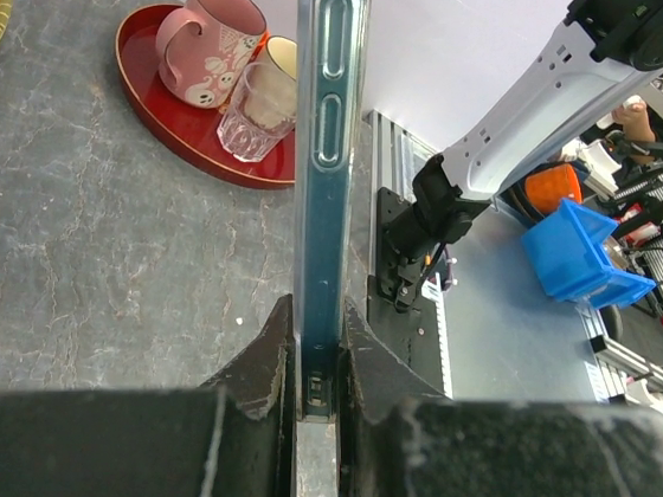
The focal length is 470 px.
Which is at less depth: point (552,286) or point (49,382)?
point (49,382)
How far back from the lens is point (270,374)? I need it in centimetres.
8.4
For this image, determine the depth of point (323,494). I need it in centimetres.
39.7
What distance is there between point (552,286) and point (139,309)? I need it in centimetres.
72.3
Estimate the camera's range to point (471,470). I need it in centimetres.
3.1
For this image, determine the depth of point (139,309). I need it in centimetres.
38.8
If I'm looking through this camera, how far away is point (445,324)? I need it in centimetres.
62.5
